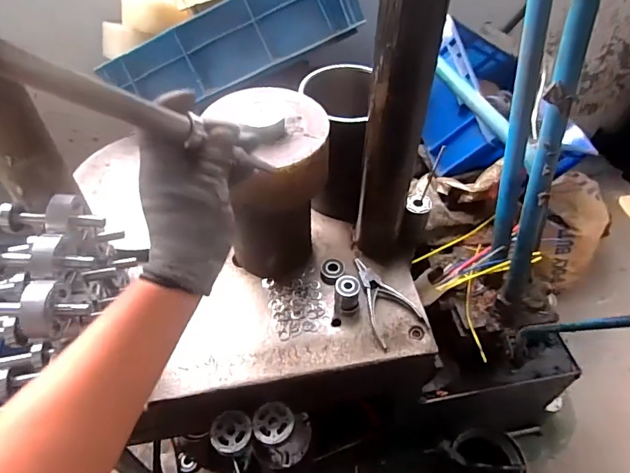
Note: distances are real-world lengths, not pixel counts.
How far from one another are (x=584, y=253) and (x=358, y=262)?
68.8 cm

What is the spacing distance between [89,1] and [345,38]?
522mm

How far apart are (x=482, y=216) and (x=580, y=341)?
0.463m

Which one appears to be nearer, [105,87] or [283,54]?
[105,87]

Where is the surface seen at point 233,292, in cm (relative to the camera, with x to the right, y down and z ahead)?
(-13.7, 9.4, 79.7)

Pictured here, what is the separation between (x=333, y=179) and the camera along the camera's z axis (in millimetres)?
711

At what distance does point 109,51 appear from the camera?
33.41 inches

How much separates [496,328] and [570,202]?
541 mm

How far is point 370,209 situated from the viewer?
627 mm

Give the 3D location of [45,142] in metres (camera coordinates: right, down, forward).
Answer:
(-0.272, -0.095, 0.477)

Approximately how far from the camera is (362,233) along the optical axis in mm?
669

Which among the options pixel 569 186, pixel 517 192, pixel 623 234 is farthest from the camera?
pixel 623 234

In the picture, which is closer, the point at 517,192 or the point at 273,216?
the point at 273,216

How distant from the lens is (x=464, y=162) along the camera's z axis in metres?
0.840

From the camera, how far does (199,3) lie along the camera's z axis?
729 millimetres

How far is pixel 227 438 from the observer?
0.583 metres

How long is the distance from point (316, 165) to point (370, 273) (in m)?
0.197

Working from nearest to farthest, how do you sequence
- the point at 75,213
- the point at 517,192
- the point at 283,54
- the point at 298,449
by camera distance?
the point at 75,213, the point at 517,192, the point at 283,54, the point at 298,449

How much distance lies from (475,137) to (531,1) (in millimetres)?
325

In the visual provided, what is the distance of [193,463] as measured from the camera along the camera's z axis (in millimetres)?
896

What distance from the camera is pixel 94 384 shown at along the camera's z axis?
0.330 m

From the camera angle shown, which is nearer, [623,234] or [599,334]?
[599,334]

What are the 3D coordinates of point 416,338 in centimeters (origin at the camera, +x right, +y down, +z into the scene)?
(12.9, 13.0, 60.2)
